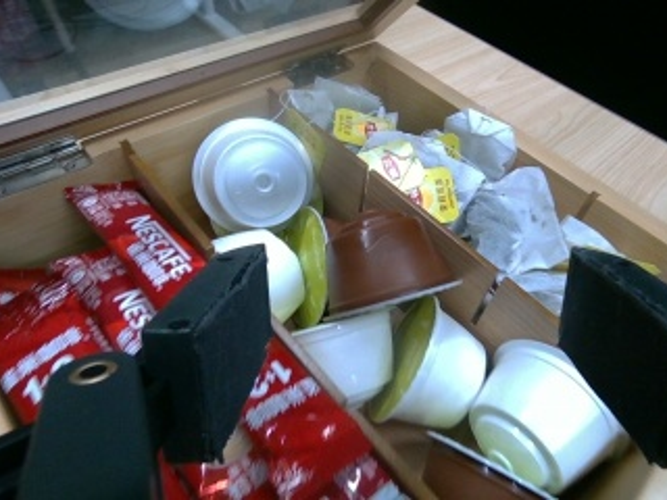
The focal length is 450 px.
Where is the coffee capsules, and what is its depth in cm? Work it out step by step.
Pixel: (430, 365)
Edge pixels: (414, 423), (454, 320)
Apparent size = sqrt((454 - 414)^2 + (423 - 320)^2) = 110 px
True size: about 4.0 cm
Depth = focal length * true size / apparent size = 450 * 4.0 / 110 = 16.4 cm
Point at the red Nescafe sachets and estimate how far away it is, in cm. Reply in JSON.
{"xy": [126, 259], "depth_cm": 14.8}
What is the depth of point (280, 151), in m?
0.18
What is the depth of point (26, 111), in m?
0.16
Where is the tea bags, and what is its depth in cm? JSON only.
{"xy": [451, 178], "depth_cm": 20.8}
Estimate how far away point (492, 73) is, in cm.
39.5
